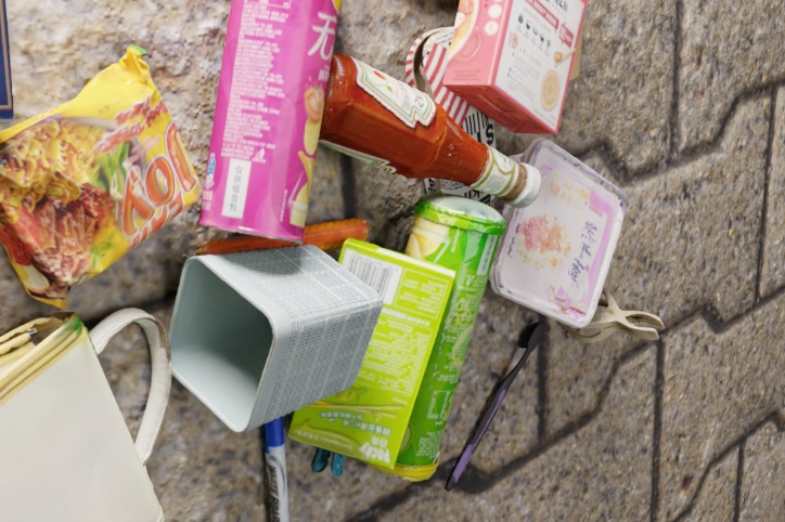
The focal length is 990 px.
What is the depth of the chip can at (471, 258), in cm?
78.0
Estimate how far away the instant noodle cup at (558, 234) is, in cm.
89.4
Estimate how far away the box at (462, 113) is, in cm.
78.5
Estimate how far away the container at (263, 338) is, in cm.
66.0
